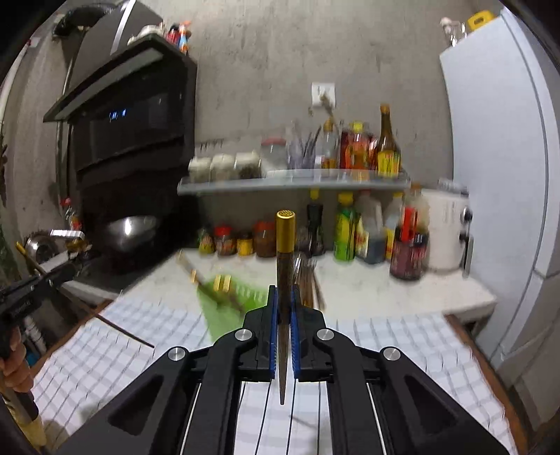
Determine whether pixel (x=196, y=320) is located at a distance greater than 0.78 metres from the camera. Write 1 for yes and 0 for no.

0

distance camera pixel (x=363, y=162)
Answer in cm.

Looks like 62.5 centimetres.

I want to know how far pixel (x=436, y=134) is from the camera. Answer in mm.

Pixel (x=436, y=134) sits about 639 millimetres away.

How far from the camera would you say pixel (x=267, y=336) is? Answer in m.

Roughly 0.078 metres.

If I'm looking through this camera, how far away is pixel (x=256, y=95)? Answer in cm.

Somewhere near 68.5 centimetres.

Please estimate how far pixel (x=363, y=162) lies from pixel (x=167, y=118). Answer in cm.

Estimated: 75.6 centimetres.

